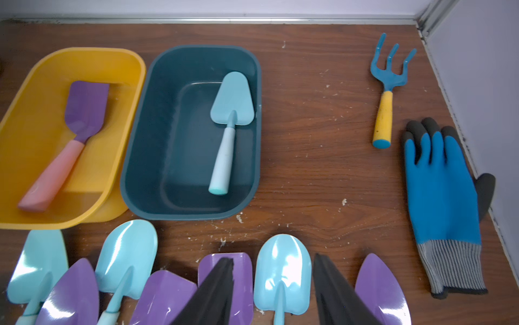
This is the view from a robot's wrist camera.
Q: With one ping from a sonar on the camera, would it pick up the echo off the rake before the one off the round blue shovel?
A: no
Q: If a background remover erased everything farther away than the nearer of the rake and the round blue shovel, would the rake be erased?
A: yes
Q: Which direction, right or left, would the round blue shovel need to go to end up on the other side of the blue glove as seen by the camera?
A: right
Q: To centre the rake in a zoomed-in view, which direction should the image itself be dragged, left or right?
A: left
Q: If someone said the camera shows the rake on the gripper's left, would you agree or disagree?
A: disagree
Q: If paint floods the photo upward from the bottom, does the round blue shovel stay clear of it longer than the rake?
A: no
